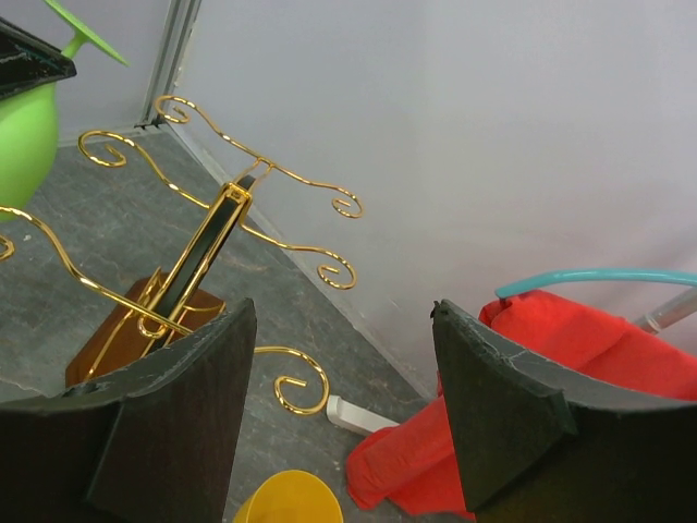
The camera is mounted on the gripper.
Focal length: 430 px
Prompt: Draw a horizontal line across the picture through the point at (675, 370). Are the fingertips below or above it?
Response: The fingertips appear above the point at (675, 370) in the picture.

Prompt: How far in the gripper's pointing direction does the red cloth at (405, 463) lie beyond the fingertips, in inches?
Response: It's 1.5in.

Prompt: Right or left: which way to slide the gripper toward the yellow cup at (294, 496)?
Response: Left, no doubt.

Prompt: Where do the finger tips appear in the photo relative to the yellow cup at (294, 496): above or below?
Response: In the photo, the finger tips are above the yellow cup at (294, 496).

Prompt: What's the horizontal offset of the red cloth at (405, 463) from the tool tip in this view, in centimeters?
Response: 6.4cm right to line up with the red cloth at (405, 463).

